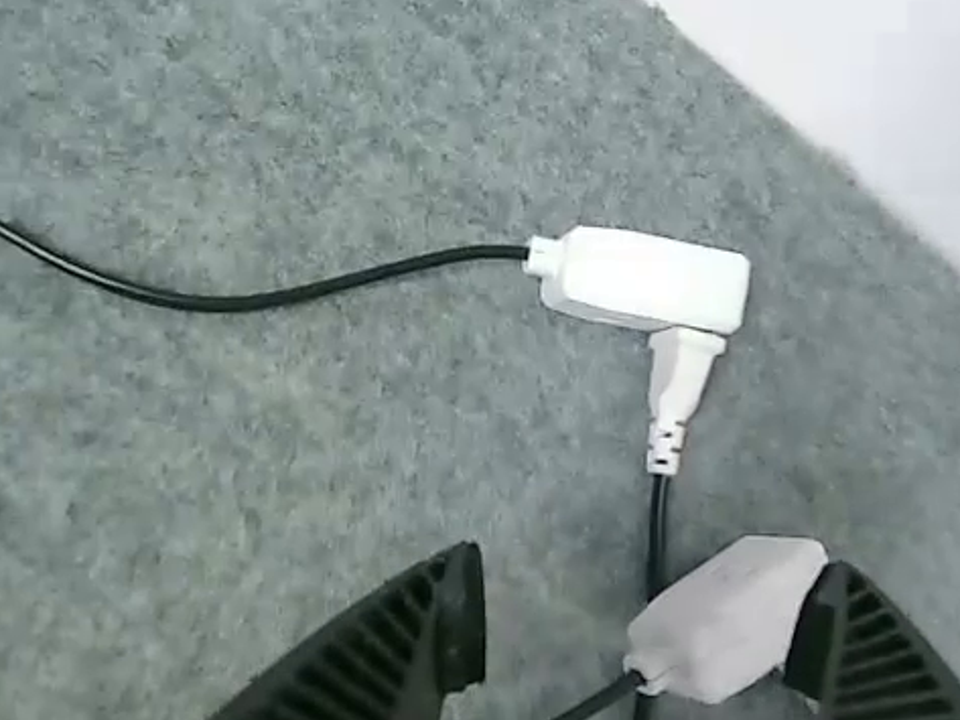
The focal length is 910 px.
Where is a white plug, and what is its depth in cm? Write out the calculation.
Pixel: (715, 633)
Edges: (699, 569), (768, 671)
Size in the image = √((768 − 699)² + (671 − 569)²) = 123 px
Actual size ≈ 3.1 cm
Depth = focal length × actual size ÷ size in the image = 910 × 3.1 ÷ 123 = 22.9 cm
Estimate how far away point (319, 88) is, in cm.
24.3
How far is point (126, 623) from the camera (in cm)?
20.3
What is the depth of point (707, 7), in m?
0.265
